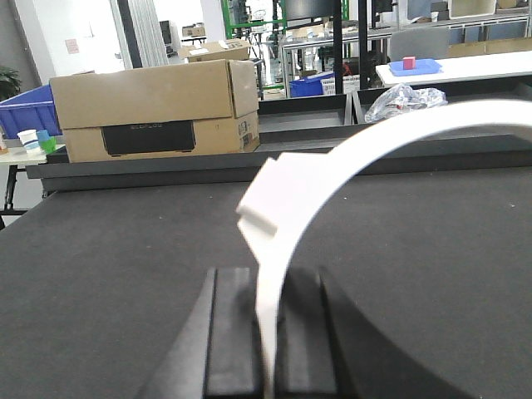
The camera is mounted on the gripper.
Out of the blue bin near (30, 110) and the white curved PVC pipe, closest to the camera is the white curved PVC pipe.
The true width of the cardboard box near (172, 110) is 0.2 metres.
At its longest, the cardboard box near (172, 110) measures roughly 0.5 metres.
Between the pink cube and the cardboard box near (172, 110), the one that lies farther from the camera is the pink cube.
